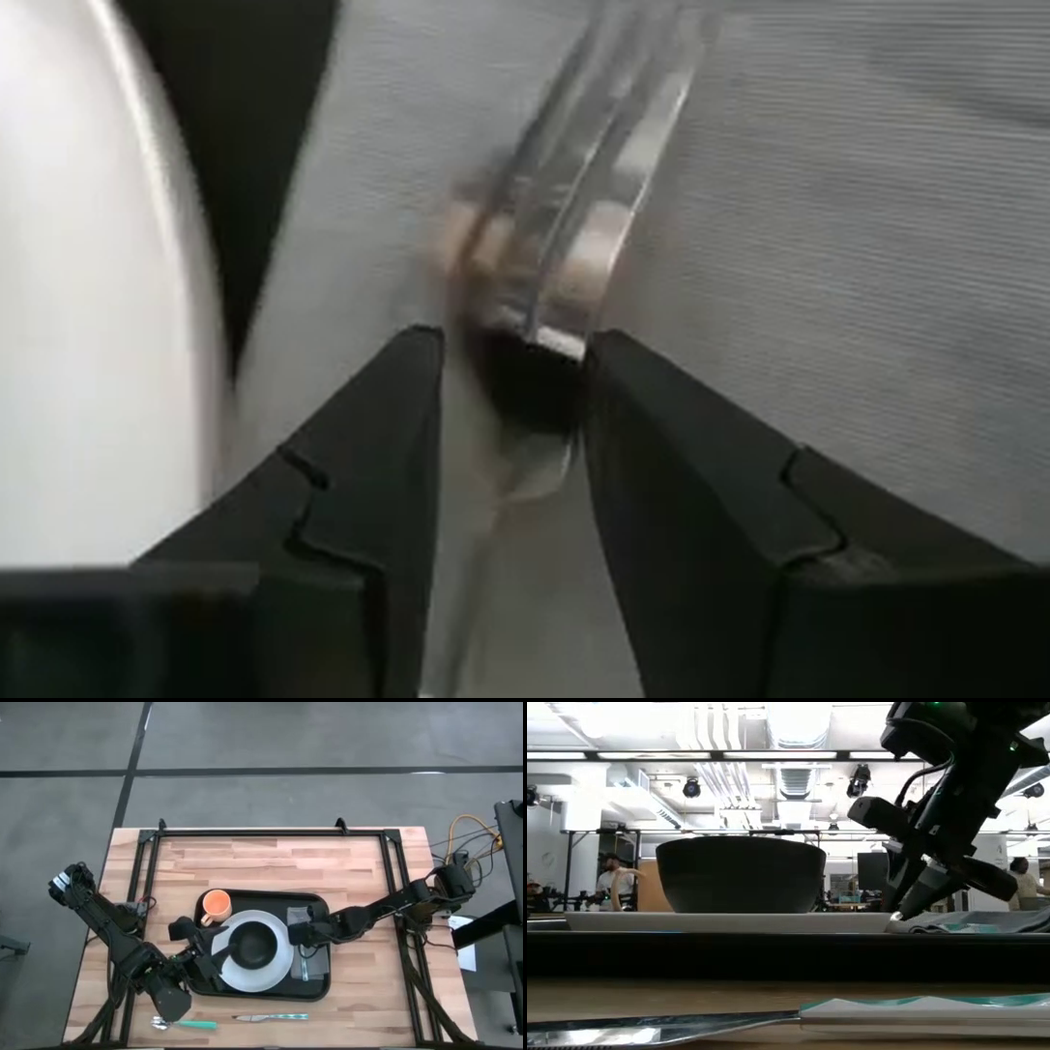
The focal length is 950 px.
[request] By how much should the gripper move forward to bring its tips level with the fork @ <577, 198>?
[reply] roughly 15 millimetres
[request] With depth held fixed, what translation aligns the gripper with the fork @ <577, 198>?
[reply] 6 millimetres right, then 17 millimetres up
